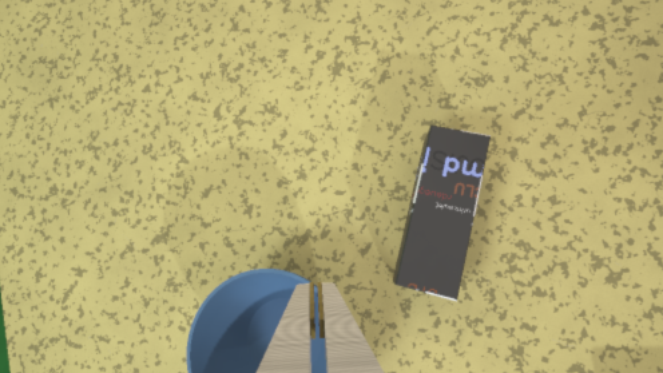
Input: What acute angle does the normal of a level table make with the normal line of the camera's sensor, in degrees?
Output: ~13 degrees
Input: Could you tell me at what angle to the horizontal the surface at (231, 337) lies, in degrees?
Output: ~53 degrees
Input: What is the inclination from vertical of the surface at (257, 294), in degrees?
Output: ~37 degrees
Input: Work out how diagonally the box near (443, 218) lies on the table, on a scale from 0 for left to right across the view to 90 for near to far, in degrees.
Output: ~76 degrees
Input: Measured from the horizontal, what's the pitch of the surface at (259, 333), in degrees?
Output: ~0 degrees
